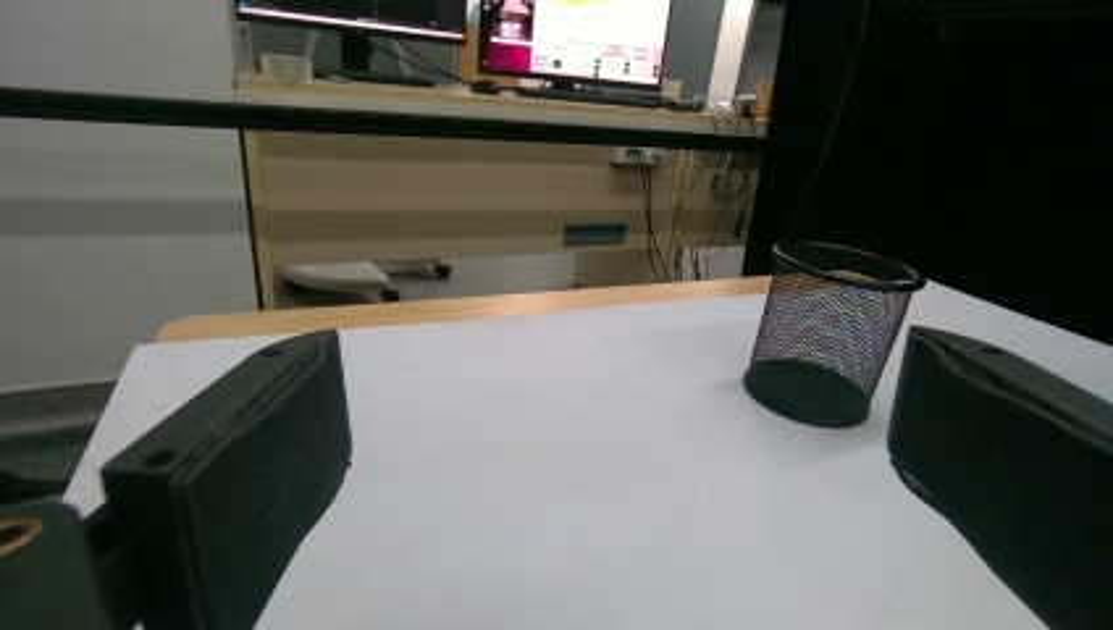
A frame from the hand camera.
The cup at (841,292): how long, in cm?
12.3 cm

